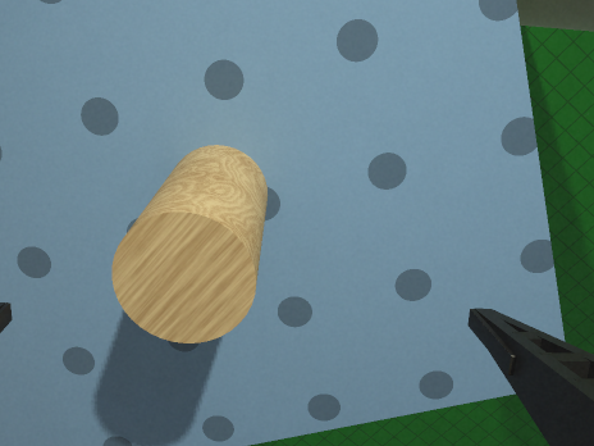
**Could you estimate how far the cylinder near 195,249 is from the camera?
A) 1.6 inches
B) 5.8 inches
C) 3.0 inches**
B

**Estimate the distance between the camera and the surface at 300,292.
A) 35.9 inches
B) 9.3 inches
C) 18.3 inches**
B

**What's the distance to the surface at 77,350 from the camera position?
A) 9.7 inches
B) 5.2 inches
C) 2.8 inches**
A

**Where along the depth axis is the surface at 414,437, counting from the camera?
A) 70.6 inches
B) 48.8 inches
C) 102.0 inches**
B

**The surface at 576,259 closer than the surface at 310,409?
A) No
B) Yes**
A

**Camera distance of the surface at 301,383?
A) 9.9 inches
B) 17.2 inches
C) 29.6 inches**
A

